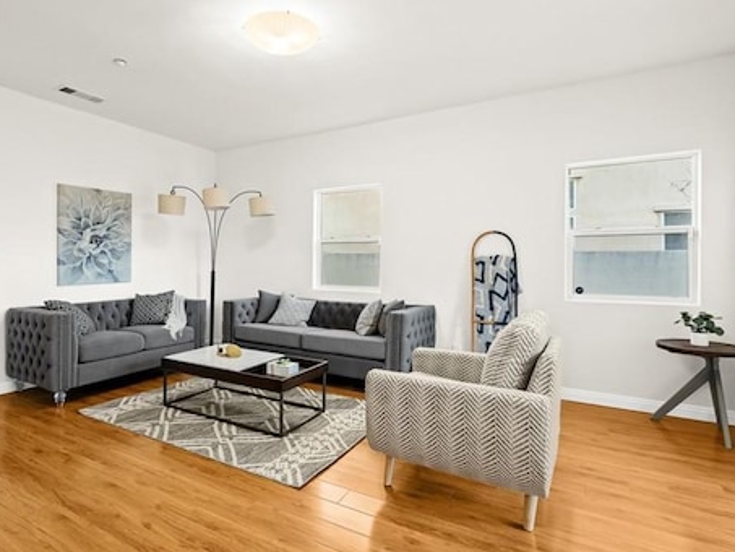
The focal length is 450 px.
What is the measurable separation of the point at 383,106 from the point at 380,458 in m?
3.32

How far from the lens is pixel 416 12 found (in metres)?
2.85

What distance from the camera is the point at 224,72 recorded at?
3657 mm

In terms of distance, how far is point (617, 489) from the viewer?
2.60 m

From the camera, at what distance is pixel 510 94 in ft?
14.3

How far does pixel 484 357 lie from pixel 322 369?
4.18 ft

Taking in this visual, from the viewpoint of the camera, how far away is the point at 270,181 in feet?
19.1

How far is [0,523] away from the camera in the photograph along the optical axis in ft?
6.54

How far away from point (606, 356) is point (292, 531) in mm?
3116

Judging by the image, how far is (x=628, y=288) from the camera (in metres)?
4.04

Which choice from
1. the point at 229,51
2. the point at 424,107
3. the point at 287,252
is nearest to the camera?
the point at 229,51

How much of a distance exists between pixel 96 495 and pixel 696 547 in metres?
2.82

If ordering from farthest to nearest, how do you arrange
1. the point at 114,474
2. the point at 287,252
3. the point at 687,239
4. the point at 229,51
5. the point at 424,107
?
1. the point at 287,252
2. the point at 424,107
3. the point at 687,239
4. the point at 229,51
5. the point at 114,474

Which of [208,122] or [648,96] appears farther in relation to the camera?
[208,122]

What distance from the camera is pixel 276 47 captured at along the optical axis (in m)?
2.79

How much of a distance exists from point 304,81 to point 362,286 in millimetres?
2335

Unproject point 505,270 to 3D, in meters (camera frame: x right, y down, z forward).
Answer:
(1.27, -0.06, 4.36)

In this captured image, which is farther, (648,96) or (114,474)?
(648,96)

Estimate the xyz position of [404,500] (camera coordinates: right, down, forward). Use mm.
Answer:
(181, 1150, 2376)

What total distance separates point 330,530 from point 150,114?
14.5 feet

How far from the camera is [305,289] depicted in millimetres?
5584

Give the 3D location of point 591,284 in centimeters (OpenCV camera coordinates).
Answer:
(194, 7, 416)

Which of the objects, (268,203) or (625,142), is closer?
(625,142)
